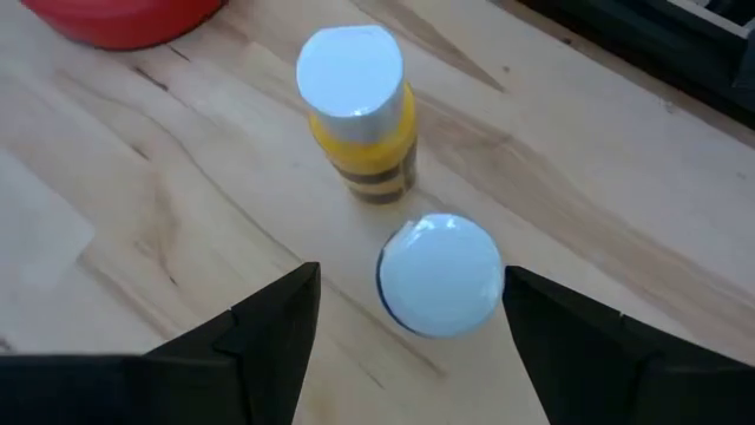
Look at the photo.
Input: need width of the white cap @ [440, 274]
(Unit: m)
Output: 0.028 metres
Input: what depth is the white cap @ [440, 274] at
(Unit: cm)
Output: 8.4 centimetres
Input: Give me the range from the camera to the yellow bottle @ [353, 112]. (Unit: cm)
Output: 9.2 centimetres
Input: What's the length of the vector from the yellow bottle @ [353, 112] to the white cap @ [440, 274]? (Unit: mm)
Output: 43 millimetres
